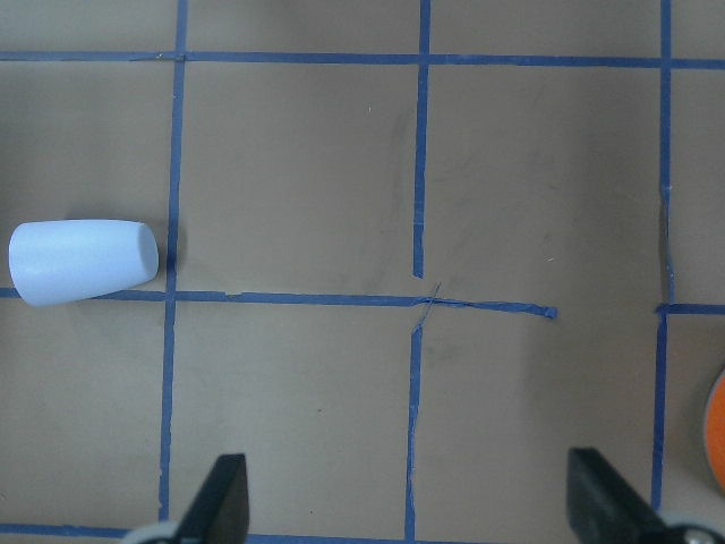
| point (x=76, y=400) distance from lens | 52.0 centimeters |
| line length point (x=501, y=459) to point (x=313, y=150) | 35.2 centimeters |
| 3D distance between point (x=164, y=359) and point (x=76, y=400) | 9.8 centimeters |
